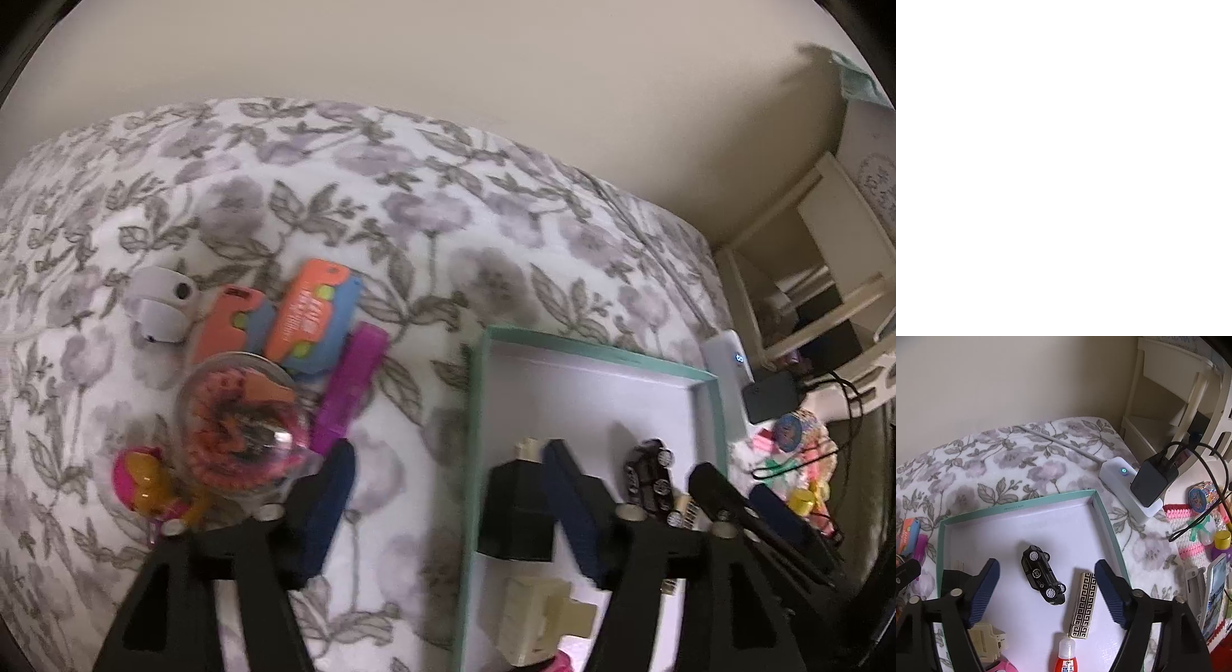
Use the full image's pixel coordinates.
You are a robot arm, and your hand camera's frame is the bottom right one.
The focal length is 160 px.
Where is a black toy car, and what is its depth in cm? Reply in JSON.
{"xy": [1043, 575], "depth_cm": 15.9}
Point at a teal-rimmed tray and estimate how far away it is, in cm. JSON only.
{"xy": [941, 543], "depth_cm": 18.7}
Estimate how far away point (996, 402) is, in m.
0.295
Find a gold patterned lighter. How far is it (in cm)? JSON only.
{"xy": [1083, 605], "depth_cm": 15.5}
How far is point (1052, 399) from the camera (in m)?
0.316
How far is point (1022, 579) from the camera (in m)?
0.187
